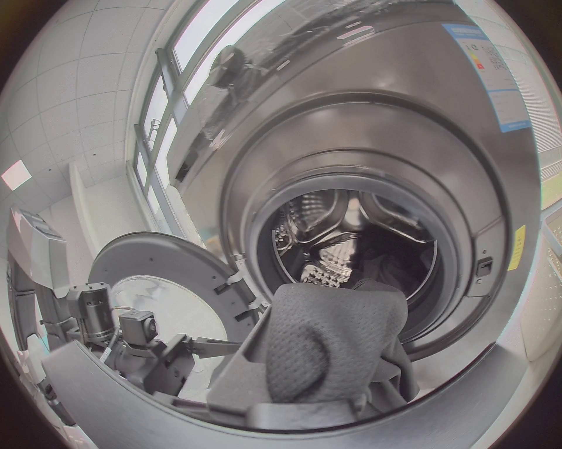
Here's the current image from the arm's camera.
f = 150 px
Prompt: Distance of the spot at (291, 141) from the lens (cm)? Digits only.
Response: 15.2

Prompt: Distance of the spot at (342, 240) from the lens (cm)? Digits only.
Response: 48.2

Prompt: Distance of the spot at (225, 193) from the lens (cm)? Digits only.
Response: 23.6

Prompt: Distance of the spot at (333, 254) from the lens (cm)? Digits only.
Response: 52.3

